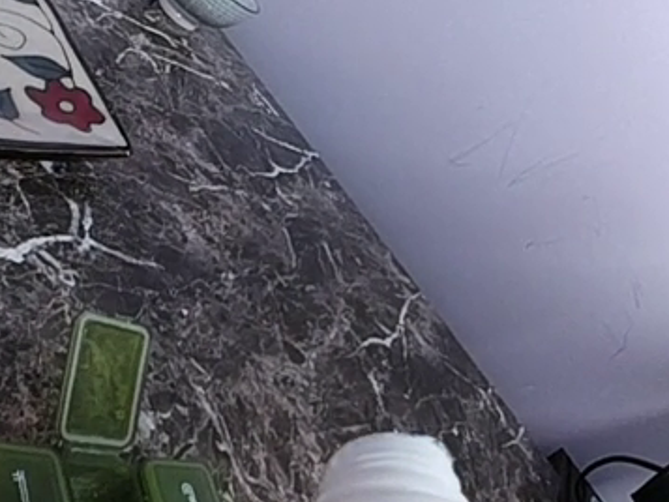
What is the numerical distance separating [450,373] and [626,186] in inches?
10.93

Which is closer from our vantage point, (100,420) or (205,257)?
(100,420)

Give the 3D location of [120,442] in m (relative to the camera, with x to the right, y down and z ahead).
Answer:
(-0.068, 0.059, 0.188)

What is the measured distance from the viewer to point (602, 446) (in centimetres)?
63.7

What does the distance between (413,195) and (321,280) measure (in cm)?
27.4

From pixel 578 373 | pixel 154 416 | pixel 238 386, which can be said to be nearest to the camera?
pixel 154 416

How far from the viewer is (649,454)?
619 millimetres

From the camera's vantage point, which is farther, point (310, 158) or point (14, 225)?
point (310, 158)

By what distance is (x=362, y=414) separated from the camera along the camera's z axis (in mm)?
370

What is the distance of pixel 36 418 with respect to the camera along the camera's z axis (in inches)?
7.63

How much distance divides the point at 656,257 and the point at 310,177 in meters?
0.362

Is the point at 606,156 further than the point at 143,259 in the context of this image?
Yes

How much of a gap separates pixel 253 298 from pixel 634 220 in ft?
1.437

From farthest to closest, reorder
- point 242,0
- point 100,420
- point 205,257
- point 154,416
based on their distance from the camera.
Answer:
1. point 242,0
2. point 205,257
3. point 154,416
4. point 100,420

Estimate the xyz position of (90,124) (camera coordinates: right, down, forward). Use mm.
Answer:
(-126, -66, 313)

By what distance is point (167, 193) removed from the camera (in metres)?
0.364

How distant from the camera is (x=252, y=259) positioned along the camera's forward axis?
0.391 meters

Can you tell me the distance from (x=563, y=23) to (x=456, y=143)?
0.579 ft

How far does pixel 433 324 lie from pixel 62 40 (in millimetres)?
404

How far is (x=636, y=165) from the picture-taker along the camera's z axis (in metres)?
0.610

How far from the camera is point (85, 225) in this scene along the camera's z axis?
0.930 feet

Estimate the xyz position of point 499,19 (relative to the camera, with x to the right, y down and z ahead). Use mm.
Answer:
(175, -253, 653)

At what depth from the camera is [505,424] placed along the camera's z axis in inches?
22.23
